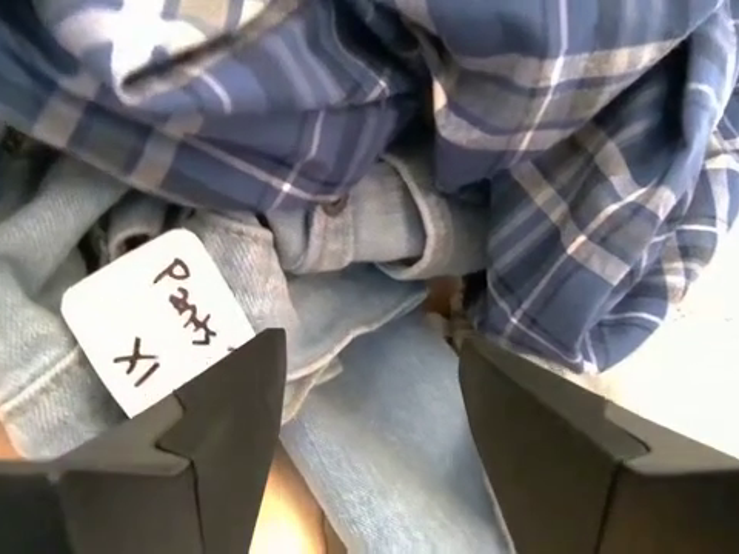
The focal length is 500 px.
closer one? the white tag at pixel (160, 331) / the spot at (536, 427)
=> Pretty sure it's the spot at (536, 427).
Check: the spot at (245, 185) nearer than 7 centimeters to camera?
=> Nope
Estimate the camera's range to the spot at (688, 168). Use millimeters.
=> 130 millimeters from the camera.
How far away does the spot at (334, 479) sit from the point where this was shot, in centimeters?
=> Depth: 16.3 centimeters.
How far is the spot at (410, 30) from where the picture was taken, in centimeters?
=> I'd estimate 11.5 centimeters.
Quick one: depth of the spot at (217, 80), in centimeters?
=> Roughly 8.5 centimeters.
